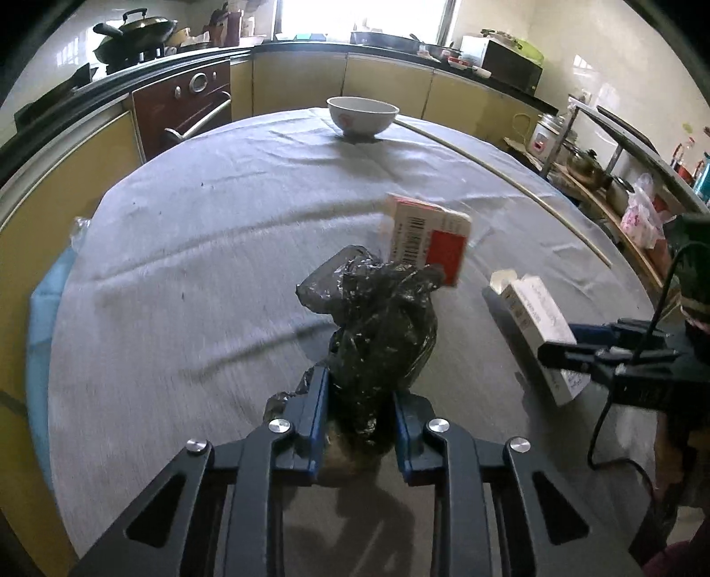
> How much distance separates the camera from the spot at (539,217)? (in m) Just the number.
0.324
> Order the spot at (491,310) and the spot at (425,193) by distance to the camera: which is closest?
spot at (491,310)
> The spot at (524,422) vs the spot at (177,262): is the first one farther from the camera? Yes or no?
No
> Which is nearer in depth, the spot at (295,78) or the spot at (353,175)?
spot at (353,175)
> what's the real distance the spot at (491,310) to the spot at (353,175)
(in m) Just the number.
0.211
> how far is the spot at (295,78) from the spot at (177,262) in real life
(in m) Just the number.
1.225
